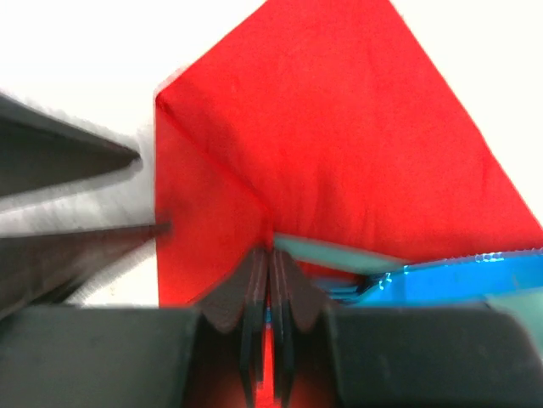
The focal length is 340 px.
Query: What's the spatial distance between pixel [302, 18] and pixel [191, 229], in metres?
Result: about 0.105 m
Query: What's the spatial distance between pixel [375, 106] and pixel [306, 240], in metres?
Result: about 0.065 m
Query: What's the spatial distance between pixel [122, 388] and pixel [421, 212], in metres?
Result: about 0.144 m
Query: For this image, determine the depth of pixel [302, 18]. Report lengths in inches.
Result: about 5.4 in
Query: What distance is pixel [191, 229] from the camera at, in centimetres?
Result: about 15.9 cm
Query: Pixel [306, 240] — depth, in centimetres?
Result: about 15.4 cm
